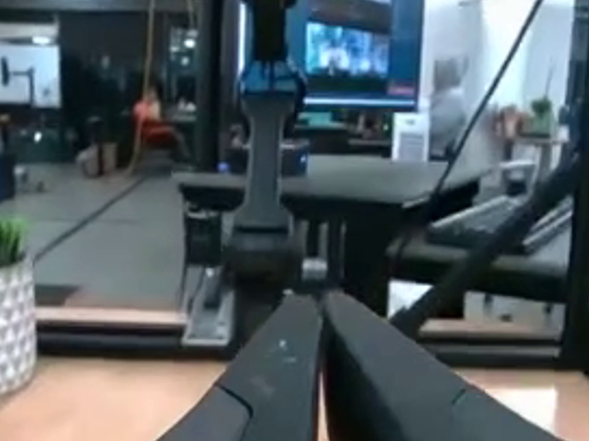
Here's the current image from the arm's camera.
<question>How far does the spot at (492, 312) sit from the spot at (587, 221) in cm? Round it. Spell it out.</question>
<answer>Twenty-nine centimetres</answer>
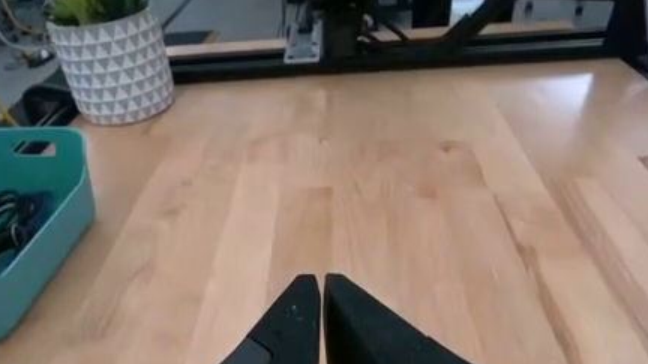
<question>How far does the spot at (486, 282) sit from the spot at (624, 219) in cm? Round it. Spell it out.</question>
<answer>Fourteen centimetres</answer>
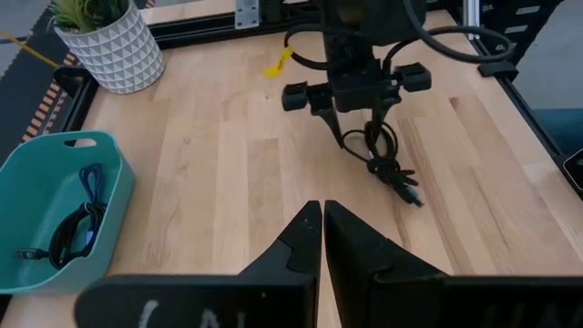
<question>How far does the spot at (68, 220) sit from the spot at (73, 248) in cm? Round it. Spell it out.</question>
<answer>Four centimetres</answer>
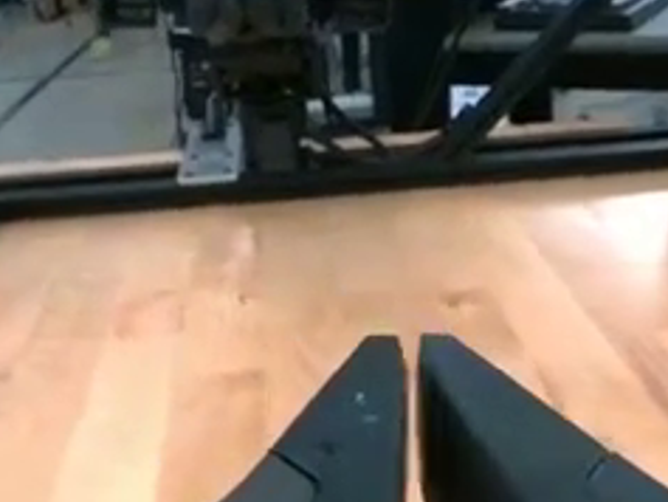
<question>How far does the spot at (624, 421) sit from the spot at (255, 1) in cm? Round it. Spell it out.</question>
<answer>Thirty-one centimetres</answer>
